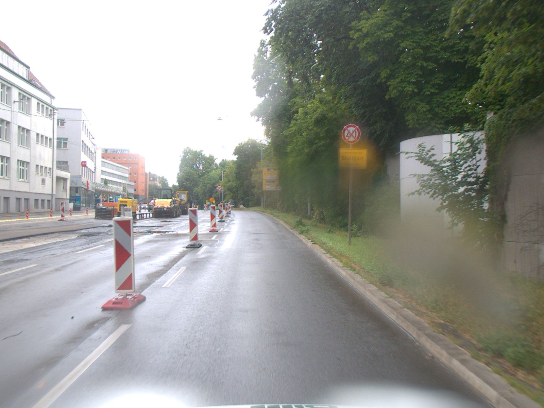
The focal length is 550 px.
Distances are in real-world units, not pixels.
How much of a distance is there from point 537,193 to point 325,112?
57.7 ft

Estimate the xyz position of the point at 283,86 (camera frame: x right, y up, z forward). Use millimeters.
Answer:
(1412, 14116, 69295)

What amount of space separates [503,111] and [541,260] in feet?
11.7

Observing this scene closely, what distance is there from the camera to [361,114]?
3103 centimetres

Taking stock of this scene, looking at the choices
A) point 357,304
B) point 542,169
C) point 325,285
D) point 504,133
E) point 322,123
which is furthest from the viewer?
point 322,123

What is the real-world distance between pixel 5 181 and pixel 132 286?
57.4 metres

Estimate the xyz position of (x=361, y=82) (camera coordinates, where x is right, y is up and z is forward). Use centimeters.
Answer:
(395, 509, 2409)

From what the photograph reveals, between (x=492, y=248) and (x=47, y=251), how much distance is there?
12604 mm

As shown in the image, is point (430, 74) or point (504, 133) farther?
point (430, 74)

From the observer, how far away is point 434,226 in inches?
847

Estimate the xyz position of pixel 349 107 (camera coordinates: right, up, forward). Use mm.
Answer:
(4652, 5503, 32882)

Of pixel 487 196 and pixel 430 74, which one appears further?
pixel 430 74

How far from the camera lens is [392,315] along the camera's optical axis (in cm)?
757

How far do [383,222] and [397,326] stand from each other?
17720mm

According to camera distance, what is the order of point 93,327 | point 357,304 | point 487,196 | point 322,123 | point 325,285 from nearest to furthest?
point 93,327, point 357,304, point 325,285, point 487,196, point 322,123

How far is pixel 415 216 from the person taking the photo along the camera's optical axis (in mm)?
22364

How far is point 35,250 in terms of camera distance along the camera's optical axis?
665 inches

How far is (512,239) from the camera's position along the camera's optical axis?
44.0 feet

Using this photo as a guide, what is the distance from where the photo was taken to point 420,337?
6417 millimetres

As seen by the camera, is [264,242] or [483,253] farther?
[264,242]

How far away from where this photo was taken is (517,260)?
43.4ft

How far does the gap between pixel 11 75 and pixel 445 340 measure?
214 ft

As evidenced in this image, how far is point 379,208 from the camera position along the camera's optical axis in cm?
2485
